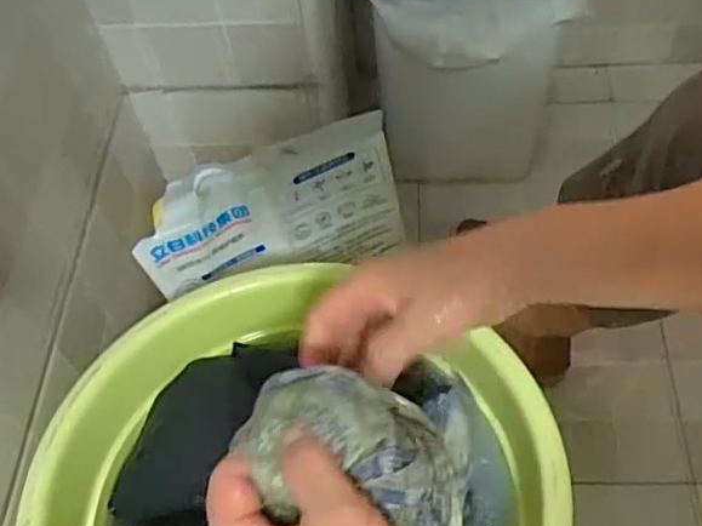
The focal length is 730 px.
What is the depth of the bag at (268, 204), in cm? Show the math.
Edge pixels: (133, 253), (395, 180)
Physical size ~ 27.0 cm
Apparent size = sqrt((395 - 133)**2 + (253 - 180)**2) = 272 px
Distance = focal length * physical size / apparent size = 730 * 27.0 / 272 = 72.5 cm
